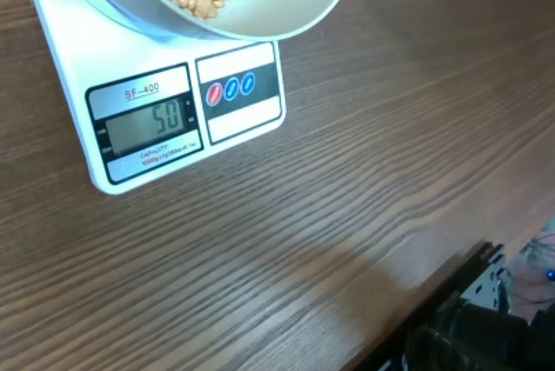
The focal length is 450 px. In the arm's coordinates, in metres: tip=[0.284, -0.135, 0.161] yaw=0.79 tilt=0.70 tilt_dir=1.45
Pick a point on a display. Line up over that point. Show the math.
Display: pixel (148, 124)
Where the gripper would land: (30, 234)
Error right in the image ≈ 0.062 m
Error up in the image ≈ 0.063 m
Image right, in the arm's axes = (cos(yaw), sin(yaw)) = (cos(0.79), sin(0.79)) = (0.704, 0.710)
Image up, in the arm's axes = (-sin(yaw), cos(yaw)) = (-0.710, 0.704)
Move = error right × image right + error up × image up = 0.062 × (0.704, 0.710) + 0.063 × (-0.710, 0.704) = (-0.001, 0.088) m
New position = tip + move = (0.284, -0.135) + (-0.001, 0.088) = (0.283, -0.047) m
Length of the move = √((-0.001)² + 0.088²) = 0.088 m
Lined up before moving (within 0.02 m)? 0.088 ≥ 0.02, so no
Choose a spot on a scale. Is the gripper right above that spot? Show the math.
Scale: pixel (175, 97)
Where the gripper would land: (30, 234)
Error right in the image ≈ 0.079 m
Error up in the image ≈ 0.080 m
Image right, in the arm's axes = (cos(yaw), sin(yaw)) = (cos(0.79), sin(0.79)) = (0.704, 0.710)
Image up, in the arm's axes = (-sin(yaw), cos(yaw)) = (-0.710, 0.704)
Move = error right × image right + error up × image up = 0.079 × (0.704, 0.710) + 0.080 × (-0.710, 0.704) = (-0.001, 0.112) m
New position = tip + move = (0.284, -0.135) + (-0.001, 0.112) = (0.283, -0.023) m
Length of the move = √((-0.001)² + 0.112²) = 0.112 m
Lined up (within 0.02 m)? 0.112 ≥ 0.02, so no
